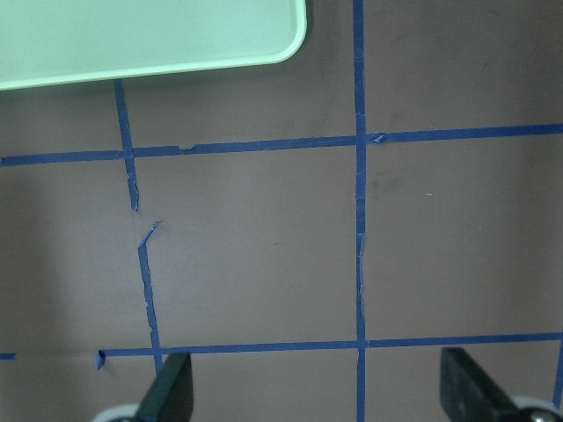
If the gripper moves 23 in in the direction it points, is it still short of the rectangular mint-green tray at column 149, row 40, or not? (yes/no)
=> No
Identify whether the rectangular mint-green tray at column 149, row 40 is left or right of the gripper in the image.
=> Left
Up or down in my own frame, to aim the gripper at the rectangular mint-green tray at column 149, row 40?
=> Up
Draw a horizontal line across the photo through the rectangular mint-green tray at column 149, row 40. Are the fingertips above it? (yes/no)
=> No
